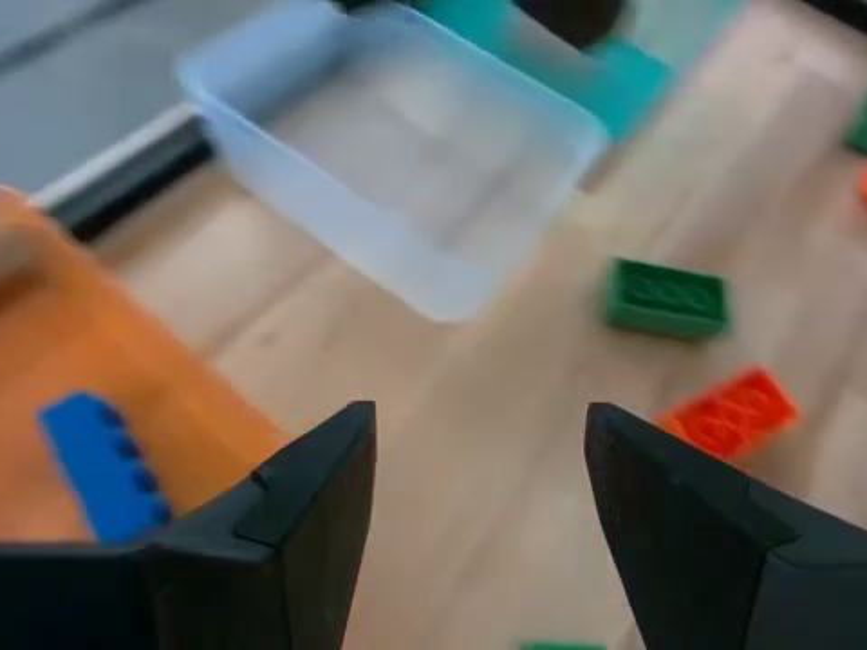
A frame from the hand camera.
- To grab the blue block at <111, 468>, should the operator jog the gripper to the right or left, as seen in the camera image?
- left
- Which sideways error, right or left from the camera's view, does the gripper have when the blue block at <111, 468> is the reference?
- right
